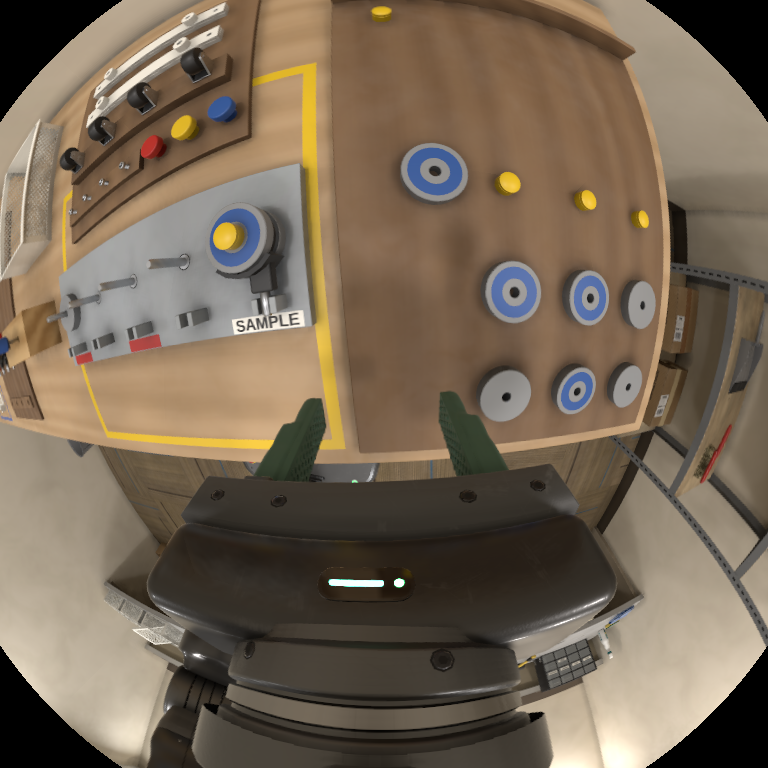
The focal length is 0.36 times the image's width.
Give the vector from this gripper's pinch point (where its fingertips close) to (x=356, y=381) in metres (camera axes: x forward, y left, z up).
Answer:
(0.075, 0.022, 0.017)

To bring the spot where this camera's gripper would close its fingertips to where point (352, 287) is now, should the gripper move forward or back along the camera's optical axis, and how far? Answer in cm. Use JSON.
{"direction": "forward", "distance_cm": 4.5}

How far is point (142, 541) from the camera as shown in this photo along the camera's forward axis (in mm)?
1551

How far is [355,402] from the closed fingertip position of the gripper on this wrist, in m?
0.086

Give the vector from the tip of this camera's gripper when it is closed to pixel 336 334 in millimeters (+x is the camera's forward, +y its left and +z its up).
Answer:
(68, 38, 57)

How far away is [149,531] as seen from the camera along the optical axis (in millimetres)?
1677

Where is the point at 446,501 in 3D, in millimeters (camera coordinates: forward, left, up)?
(66, -16, -30)

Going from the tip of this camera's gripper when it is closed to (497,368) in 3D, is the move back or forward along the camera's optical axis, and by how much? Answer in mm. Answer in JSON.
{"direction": "forward", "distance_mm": 65}

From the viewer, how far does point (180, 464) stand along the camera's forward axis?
1307mm

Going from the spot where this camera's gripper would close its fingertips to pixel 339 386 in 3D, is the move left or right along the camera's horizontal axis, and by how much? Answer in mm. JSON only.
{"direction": "left", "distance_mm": 38}

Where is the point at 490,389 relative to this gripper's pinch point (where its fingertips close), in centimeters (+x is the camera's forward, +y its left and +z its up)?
(6.3, -9.2, 1.1)

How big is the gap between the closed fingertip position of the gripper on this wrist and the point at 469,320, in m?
0.111

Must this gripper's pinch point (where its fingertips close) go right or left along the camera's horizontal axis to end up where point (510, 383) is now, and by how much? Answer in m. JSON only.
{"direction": "right", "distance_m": 0.110}

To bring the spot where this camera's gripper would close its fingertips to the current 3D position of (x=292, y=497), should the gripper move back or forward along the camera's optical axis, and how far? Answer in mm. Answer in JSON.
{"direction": "back", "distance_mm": 94}

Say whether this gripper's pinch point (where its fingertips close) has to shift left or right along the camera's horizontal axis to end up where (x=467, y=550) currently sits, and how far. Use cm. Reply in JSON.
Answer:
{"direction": "right", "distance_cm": 1.9}

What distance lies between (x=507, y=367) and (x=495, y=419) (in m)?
0.048

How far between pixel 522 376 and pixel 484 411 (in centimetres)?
4.6

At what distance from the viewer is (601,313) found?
7.71 inches

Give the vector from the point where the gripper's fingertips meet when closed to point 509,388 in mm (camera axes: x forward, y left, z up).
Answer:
(62, -110, 11)

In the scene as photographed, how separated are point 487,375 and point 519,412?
48 mm
